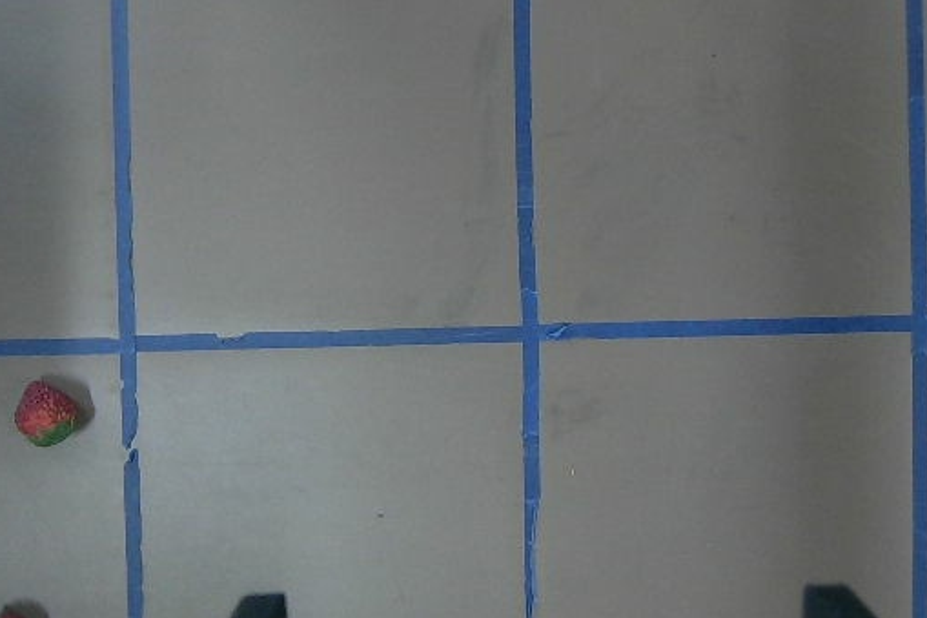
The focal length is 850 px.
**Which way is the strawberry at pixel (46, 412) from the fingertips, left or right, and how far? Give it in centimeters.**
26.2 to the left

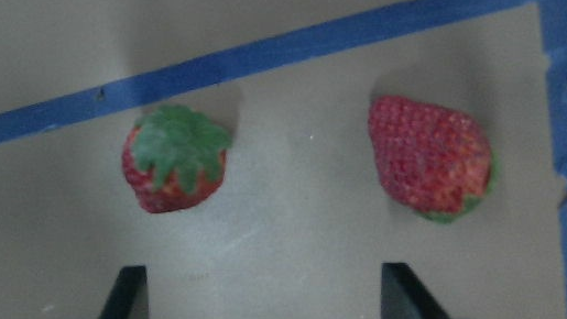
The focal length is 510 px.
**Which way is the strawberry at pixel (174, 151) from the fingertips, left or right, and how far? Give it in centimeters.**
2.6 to the left

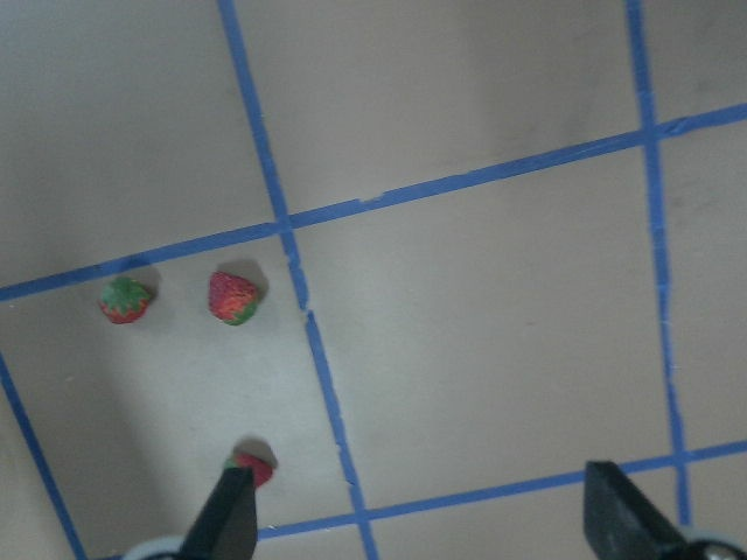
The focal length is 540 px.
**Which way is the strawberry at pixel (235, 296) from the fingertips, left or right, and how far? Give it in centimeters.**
10.6 to the left

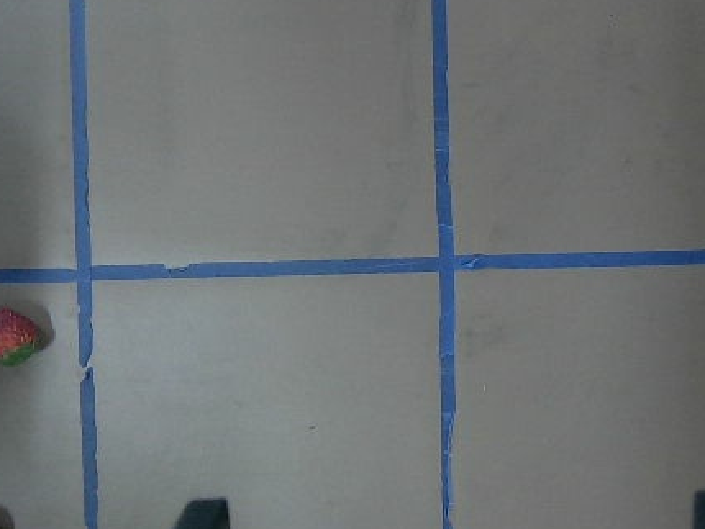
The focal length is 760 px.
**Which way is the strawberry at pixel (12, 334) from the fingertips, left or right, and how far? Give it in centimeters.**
26.2 to the left

